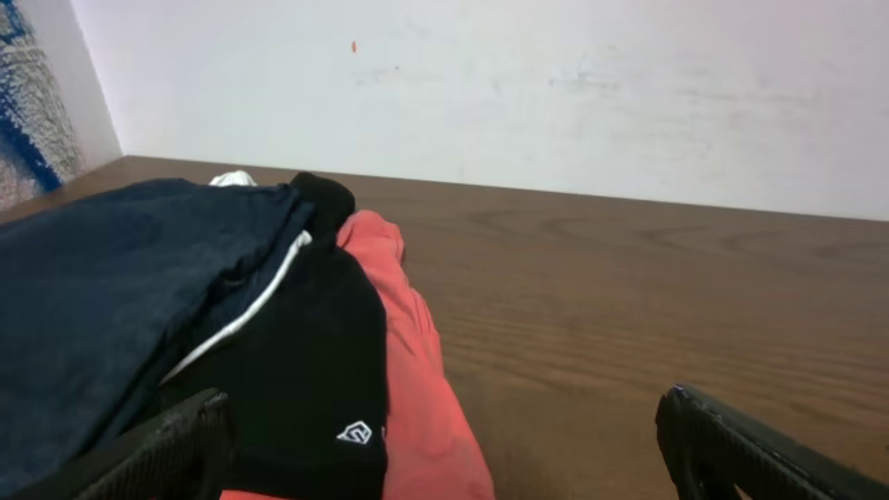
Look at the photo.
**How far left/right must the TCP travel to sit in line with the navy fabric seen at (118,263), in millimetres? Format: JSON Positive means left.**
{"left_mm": 261}

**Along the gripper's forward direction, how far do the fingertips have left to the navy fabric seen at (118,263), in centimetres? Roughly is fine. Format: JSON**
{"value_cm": 24}

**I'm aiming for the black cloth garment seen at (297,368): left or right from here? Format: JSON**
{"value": "left"}

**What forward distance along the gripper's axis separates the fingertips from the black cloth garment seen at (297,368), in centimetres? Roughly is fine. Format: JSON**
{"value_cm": 16}

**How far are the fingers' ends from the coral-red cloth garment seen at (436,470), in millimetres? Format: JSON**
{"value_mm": 175}

